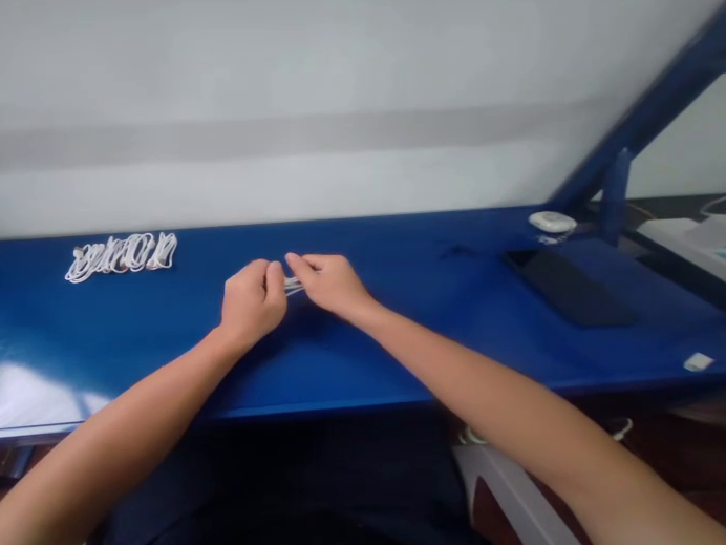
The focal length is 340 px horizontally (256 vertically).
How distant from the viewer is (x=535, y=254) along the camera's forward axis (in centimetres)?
64.0

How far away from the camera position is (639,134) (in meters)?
0.665

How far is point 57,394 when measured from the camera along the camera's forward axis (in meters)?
0.641

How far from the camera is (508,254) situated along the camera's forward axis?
24.88 inches

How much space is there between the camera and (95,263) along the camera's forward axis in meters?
0.429

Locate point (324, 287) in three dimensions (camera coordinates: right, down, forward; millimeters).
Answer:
(-43, 21, 374)

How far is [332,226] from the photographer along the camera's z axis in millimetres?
612

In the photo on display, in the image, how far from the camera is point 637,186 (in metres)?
1.121

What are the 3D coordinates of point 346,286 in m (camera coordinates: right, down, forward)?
(-0.020, 0.019, 0.385)

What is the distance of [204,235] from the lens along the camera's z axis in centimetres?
52.9

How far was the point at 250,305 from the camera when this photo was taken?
33.3cm
